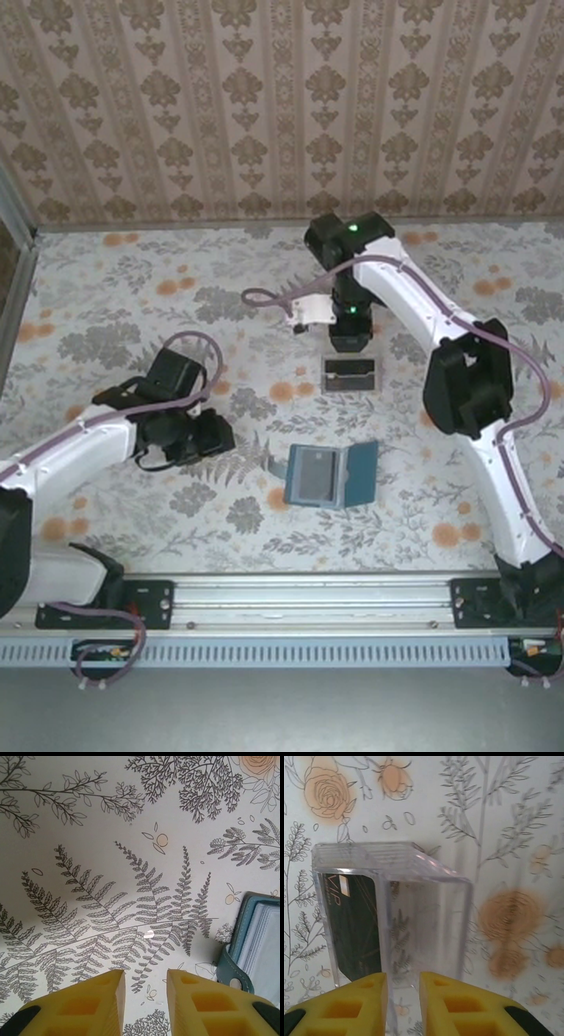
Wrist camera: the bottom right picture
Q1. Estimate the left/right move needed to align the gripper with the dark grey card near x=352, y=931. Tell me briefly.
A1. From here, 27 mm left.

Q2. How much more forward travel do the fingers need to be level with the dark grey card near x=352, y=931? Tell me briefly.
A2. 36 mm or so.

